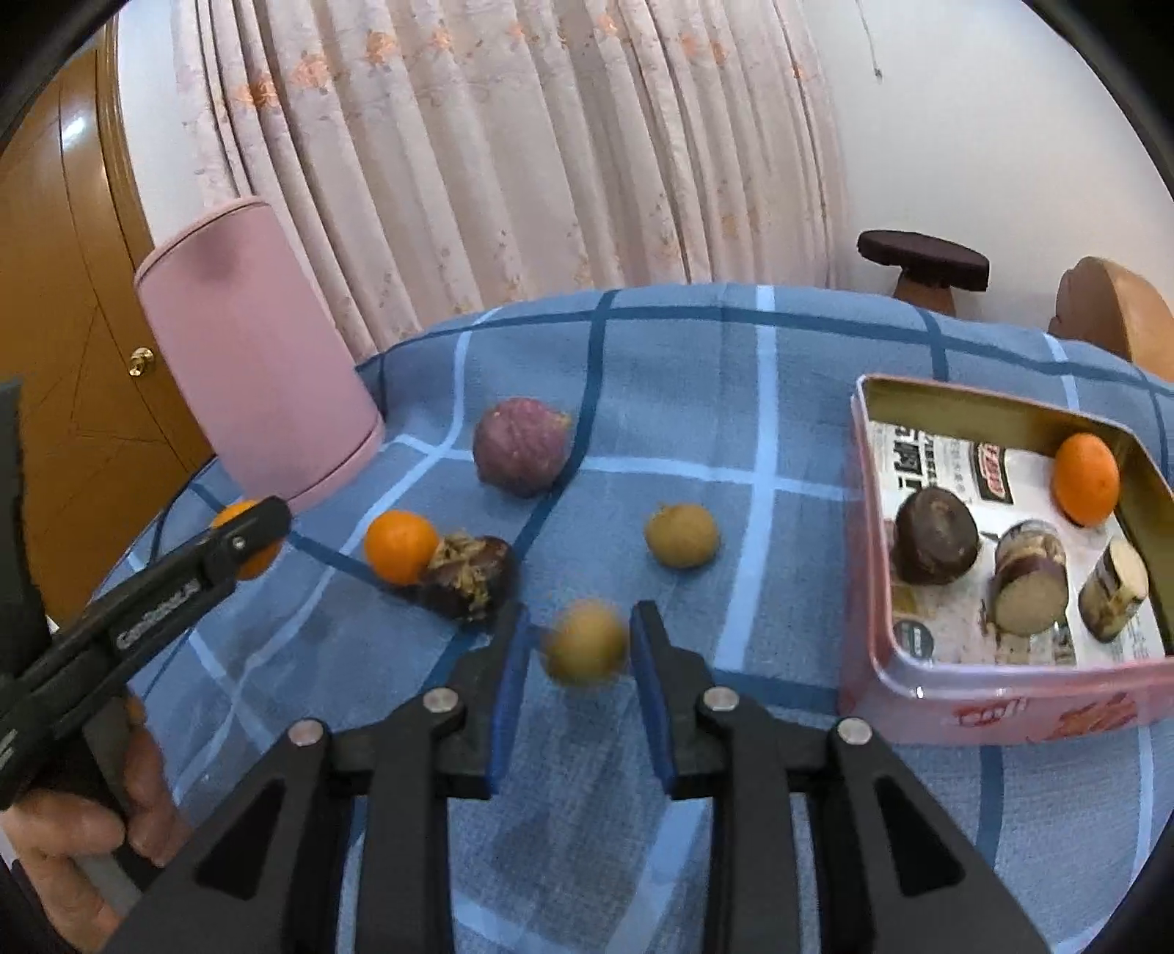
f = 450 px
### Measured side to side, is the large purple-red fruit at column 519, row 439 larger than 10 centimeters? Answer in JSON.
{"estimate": false}

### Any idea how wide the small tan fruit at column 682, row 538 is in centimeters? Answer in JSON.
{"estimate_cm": 2.9}

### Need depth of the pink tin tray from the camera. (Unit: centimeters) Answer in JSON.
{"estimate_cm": 8.3}

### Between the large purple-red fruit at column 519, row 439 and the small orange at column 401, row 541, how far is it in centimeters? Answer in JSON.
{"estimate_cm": 7.3}

